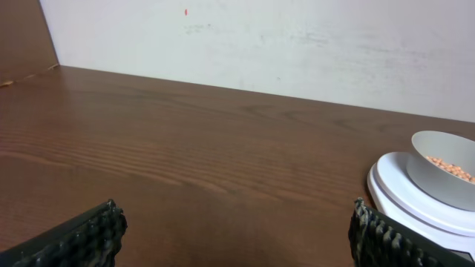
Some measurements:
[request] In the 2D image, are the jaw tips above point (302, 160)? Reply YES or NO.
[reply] NO.
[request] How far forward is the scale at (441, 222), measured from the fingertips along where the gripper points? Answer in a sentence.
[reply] To be level with the scale at (441, 222), the gripper must still advance 13.2 centimeters.
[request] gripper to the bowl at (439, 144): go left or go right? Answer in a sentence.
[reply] From the hand's current position, the bowl at (439, 144) is to the right.
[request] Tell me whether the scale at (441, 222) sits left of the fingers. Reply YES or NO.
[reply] NO
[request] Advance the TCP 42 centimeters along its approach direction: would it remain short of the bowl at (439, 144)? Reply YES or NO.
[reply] NO
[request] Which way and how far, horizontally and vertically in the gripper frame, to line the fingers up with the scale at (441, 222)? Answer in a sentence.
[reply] To line the gripper up with the scale at (441, 222) in its own frame, it should move 23.3 centimeters right and 14.0 centimeters down.
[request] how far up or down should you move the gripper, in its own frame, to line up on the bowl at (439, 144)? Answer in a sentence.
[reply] The gripper's vertical error to the bowl at (439, 144), expressed in its own frame, is 9.5 centimeters down.
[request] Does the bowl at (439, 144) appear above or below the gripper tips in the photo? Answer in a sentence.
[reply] In the photo, the bowl at (439, 144) is above the gripper tips.
